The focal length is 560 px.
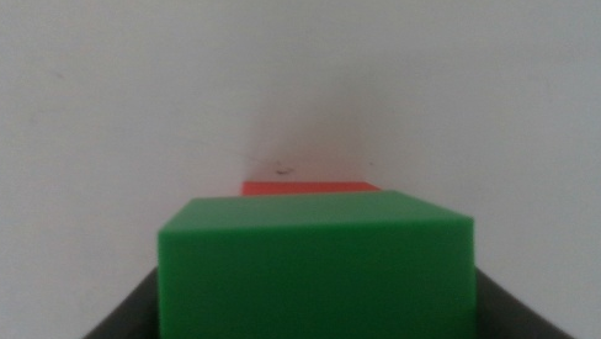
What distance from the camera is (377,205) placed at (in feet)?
0.502

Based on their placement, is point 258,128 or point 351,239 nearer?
point 351,239

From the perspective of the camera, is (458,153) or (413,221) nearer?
(413,221)

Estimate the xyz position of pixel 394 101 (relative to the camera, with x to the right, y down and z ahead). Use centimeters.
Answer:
(3.6, -2.6, 21.2)

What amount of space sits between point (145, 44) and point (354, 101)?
0.260 feet

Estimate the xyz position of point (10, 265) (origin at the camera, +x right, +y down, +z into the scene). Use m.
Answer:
(-0.105, 0.035, 0.205)

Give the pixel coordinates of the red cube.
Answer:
(307, 189)

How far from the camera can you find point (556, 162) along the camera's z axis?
0.218m

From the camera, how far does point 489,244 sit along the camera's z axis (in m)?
0.218

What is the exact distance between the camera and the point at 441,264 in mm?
101

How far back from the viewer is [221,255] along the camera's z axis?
0.097 metres

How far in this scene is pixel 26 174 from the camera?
0.203 meters

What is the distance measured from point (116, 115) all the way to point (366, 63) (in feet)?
0.310

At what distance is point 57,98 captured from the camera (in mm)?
202

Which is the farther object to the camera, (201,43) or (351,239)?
(201,43)

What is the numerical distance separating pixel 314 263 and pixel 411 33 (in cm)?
13.7

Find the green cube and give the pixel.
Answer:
(317, 284)

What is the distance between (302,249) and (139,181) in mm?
123

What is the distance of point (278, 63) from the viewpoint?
20.7cm
